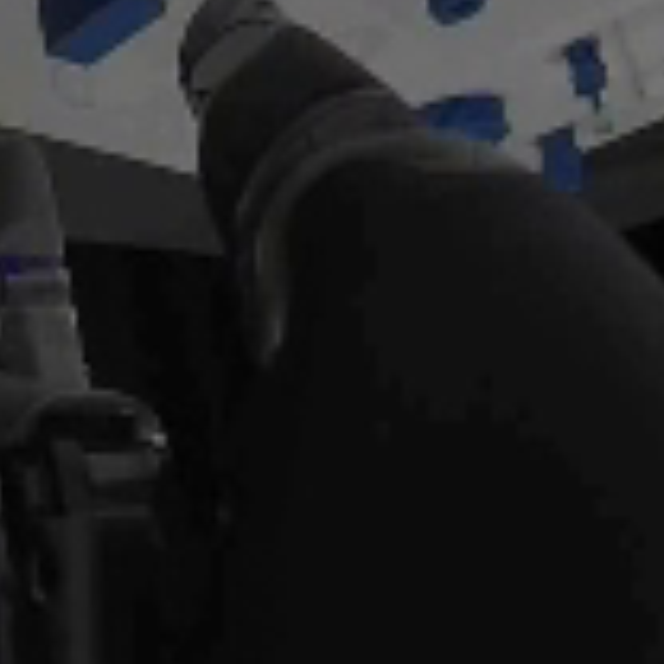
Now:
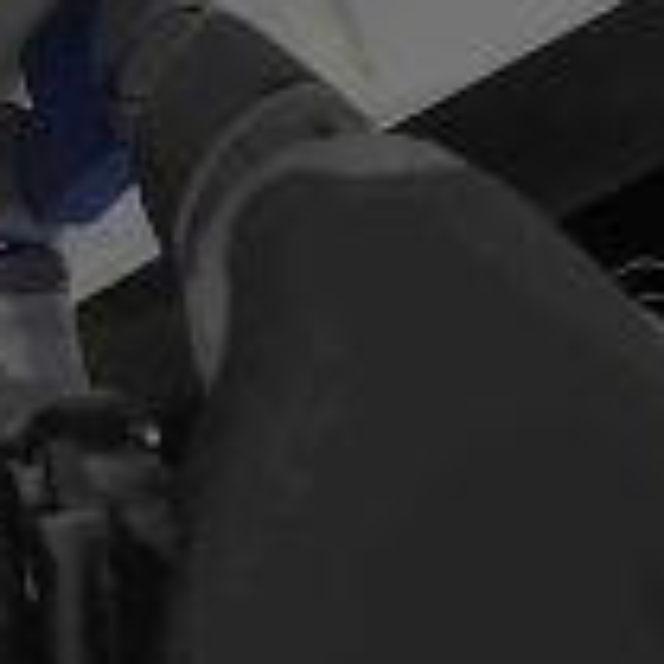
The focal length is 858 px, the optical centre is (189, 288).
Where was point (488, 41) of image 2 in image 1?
out of view
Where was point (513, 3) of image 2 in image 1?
out of view
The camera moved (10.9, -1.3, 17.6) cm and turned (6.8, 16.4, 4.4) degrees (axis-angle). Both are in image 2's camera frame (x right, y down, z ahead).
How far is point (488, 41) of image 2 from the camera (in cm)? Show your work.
Same point in image 1: out of view, so can't triangulate
Depth ≈ 23.5 cm
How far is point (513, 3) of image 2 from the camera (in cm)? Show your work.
Same point in image 1: out of view, so can't triangulate
Depth ≈ 21.6 cm
